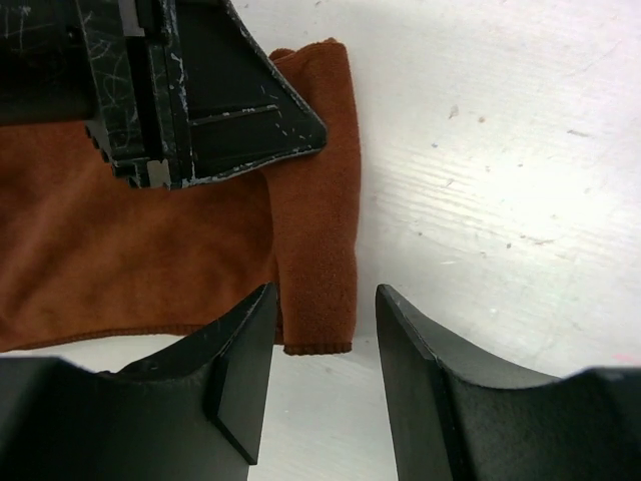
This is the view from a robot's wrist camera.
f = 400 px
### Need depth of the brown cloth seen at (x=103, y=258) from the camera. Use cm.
Maybe 23.4 centimeters.

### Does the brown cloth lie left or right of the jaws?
I'm going with left.

